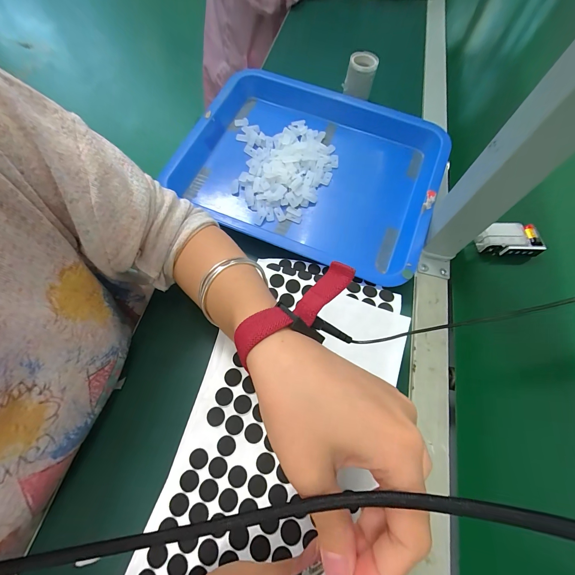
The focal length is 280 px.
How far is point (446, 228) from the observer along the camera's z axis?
0.306 metres

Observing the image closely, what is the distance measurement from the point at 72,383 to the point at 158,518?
0.121 m

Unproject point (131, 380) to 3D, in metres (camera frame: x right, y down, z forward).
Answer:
(-0.156, 0.092, 0.282)

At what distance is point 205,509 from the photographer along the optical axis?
21.6 centimetres

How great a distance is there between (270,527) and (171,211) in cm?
26.1

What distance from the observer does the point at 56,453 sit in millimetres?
215

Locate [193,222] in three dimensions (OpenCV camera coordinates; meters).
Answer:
(-0.085, -0.058, 0.256)

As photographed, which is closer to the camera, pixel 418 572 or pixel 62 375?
pixel 62 375

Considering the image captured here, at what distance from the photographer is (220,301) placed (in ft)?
0.698

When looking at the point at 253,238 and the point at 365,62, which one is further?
the point at 365,62

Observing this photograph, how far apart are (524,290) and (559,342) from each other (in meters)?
0.129

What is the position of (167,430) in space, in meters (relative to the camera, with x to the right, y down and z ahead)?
(-0.113, 0.134, 0.266)

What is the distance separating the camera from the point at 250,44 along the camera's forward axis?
2.434ft

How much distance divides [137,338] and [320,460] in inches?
9.44

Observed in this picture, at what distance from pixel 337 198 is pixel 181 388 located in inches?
11.75

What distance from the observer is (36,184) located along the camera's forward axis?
0.563 feet

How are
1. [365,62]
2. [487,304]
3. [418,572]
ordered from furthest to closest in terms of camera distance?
1. [487,304]
2. [365,62]
3. [418,572]

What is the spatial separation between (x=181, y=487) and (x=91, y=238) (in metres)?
0.200

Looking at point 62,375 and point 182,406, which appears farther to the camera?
point 182,406

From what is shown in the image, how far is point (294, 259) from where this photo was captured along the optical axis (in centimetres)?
33.0

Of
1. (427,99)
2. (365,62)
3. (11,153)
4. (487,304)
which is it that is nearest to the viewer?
(11,153)

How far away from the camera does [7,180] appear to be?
0.516ft

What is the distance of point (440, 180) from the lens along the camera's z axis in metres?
0.356
